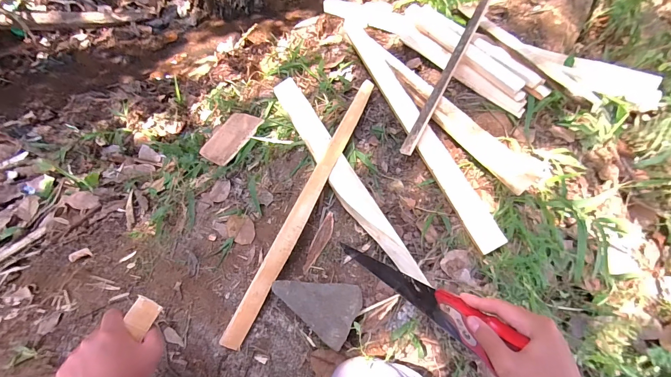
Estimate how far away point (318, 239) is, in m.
0.753
